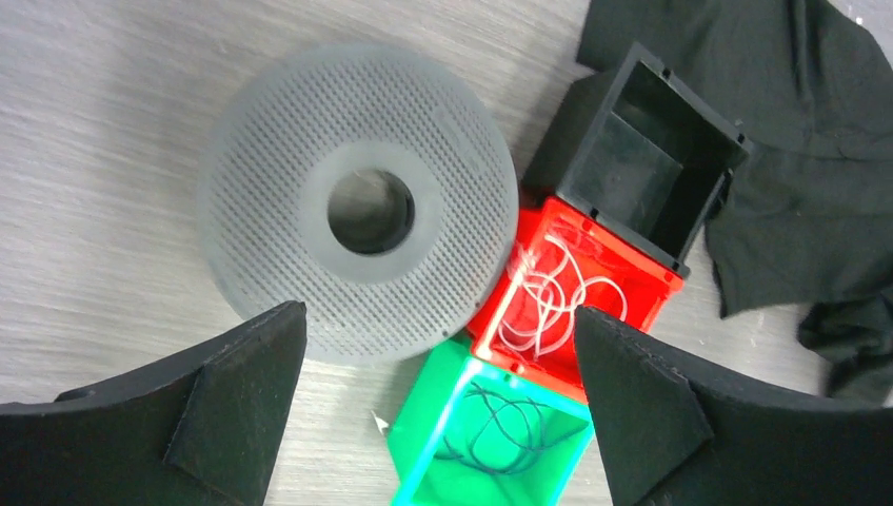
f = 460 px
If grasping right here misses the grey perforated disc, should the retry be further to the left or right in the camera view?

Left

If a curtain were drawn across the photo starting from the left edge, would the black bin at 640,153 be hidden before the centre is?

No

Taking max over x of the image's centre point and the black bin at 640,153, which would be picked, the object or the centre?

The object

